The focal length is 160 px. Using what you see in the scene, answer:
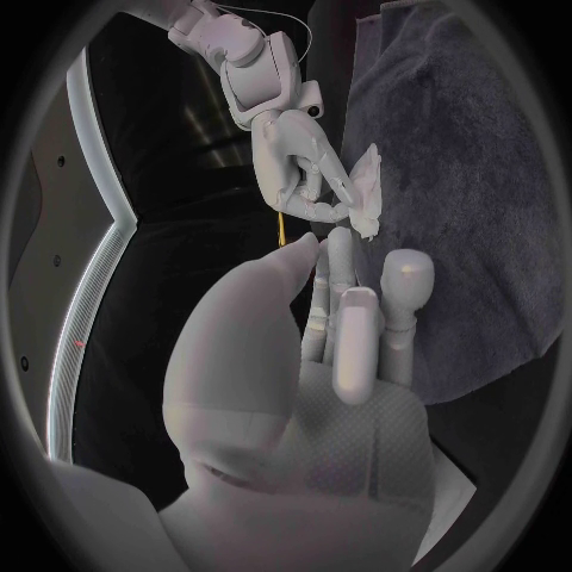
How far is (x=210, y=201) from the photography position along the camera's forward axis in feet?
3.667

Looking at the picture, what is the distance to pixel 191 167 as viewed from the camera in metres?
0.917

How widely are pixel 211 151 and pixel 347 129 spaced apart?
41.77 inches

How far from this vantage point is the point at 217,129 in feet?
2.604

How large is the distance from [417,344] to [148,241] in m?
1.517

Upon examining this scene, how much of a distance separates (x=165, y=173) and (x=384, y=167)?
4.575 ft

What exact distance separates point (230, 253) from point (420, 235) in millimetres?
959

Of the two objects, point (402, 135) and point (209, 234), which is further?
point (209, 234)

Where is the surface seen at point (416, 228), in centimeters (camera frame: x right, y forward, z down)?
(11.5, 11.3, -4.2)

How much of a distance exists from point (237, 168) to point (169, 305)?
0.850m

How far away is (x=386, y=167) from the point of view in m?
0.140

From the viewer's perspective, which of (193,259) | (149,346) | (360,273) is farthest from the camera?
(193,259)

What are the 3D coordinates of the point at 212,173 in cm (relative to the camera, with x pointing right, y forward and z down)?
(-54.0, 98.3, -65.7)

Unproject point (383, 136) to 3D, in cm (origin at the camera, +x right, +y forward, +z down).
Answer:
(10.7, 13.3, -13.6)

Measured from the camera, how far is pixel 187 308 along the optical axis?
780 millimetres

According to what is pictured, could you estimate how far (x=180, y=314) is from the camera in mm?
763

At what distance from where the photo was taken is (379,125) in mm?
134

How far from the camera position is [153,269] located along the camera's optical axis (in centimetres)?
86.6

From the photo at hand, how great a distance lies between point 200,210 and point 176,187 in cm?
25.3

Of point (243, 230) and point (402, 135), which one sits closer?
point (402, 135)

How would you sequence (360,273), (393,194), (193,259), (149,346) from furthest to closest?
(193,259) > (149,346) > (360,273) > (393,194)

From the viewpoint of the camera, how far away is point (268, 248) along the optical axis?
956 mm

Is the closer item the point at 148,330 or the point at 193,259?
the point at 148,330
